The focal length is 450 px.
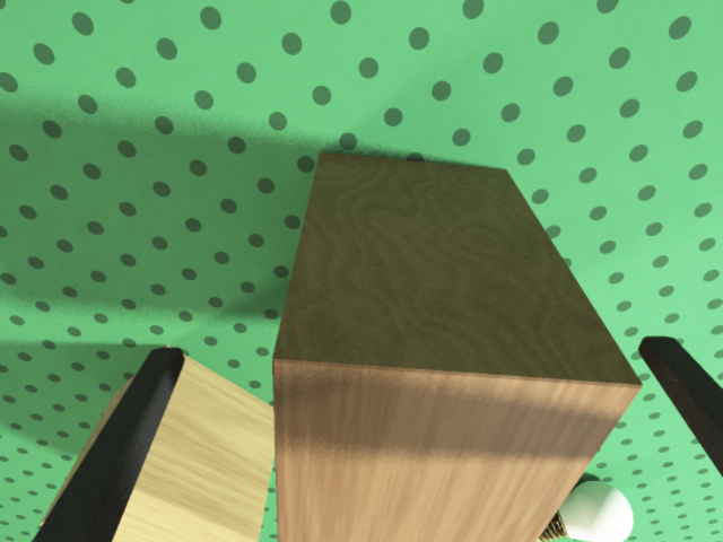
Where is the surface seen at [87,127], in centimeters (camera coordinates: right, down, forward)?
(-8.2, -4.3, 13.6)

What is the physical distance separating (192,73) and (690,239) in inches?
6.72

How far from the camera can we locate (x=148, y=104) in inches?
5.19

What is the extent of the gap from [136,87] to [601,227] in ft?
0.503

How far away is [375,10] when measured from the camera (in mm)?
118

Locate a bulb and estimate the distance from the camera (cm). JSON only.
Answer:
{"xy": [591, 515], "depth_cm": 22.6}

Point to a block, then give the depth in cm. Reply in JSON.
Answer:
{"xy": [434, 361], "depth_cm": 7.2}

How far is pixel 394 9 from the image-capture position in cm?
11.7

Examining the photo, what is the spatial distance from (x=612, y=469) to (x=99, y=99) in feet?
0.925

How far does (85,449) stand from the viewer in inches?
7.10

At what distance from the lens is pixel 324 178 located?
0.124 m

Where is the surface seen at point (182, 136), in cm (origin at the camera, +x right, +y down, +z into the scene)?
(-5.4, -4.1, 13.7)

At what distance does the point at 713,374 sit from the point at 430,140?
16.7 centimetres

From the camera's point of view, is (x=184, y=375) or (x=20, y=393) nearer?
(x=184, y=375)

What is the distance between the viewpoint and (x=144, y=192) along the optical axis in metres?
0.148

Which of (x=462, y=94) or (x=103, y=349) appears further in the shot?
(x=103, y=349)

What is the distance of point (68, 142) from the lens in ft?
0.456

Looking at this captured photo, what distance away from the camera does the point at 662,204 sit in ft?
0.490

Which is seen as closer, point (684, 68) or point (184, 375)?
point (684, 68)
